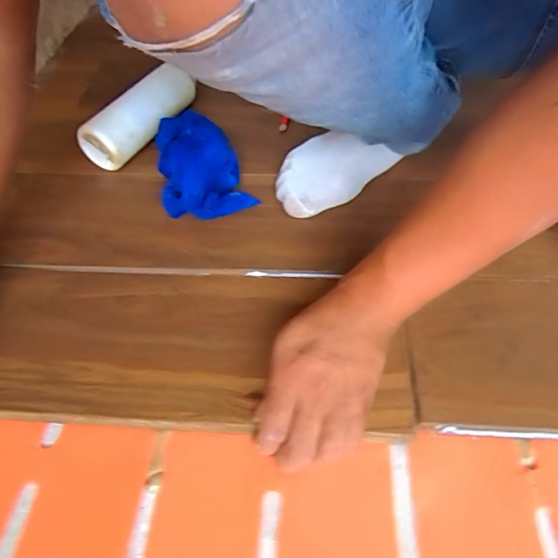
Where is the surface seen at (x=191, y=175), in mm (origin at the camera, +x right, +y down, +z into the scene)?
(-97, -114, 475)

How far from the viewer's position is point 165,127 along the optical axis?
0.520 metres

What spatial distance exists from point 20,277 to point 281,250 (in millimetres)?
274

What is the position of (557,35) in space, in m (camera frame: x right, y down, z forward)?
(0.250, -0.219, 0.387)

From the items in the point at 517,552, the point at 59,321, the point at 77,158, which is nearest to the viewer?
the point at 517,552

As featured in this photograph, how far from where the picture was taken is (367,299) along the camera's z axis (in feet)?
1.121

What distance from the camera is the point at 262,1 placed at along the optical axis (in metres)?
0.189

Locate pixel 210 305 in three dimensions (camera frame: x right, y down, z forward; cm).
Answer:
(-6.8, 2.6, 42.4)

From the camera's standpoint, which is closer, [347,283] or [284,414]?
[284,414]

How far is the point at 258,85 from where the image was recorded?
0.866 ft

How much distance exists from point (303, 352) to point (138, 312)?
178 mm

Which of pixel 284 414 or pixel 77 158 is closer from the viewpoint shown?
pixel 284 414

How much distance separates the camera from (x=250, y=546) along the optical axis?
0.312m

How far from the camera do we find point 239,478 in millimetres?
339

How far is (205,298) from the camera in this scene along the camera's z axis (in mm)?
430

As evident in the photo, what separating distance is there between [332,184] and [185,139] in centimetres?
17.4

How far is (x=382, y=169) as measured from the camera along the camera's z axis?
1.665 feet

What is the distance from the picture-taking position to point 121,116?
53.2cm

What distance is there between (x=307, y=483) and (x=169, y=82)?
0.519 m

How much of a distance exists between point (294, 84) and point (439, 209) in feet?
0.420

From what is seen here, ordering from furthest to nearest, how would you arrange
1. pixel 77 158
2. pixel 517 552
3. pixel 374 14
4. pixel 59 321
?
1. pixel 77 158
2. pixel 59 321
3. pixel 517 552
4. pixel 374 14

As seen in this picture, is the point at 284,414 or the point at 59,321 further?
the point at 59,321

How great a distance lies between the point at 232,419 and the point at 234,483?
4.8cm
